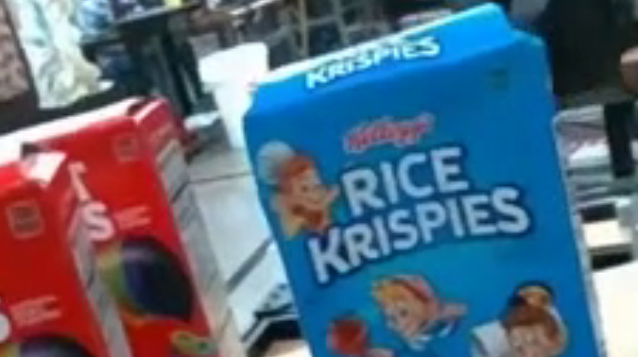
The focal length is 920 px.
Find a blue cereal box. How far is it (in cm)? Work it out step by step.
Pixel: (401, 126)
Edges: (292, 293), (578, 235)
Apparent size = sqrt((578 - 292)^2 + (293 - 235)^2) = 292 px
Physical size: about 7.3 cm
Distance from the camera = focal length * physical size / apparent size = 920 * 7.3 / 292 = 23.0 cm
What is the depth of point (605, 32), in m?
0.38
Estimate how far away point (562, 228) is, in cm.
22.5
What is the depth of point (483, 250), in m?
0.23
